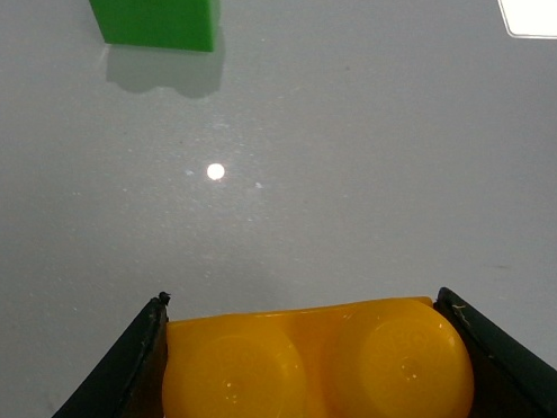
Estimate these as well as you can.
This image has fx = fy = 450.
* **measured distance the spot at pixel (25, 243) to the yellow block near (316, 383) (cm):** 17.2
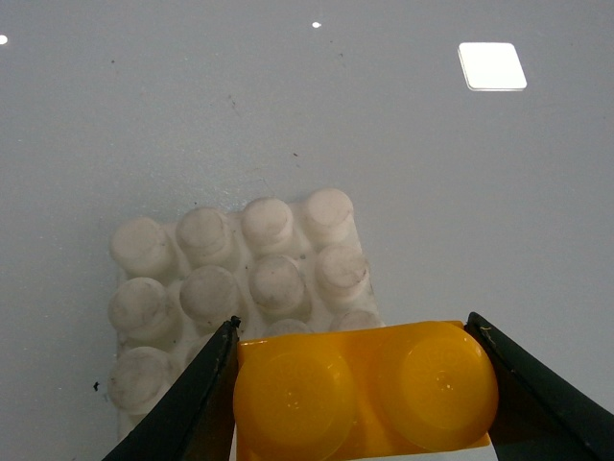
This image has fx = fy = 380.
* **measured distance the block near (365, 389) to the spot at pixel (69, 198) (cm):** 20.4
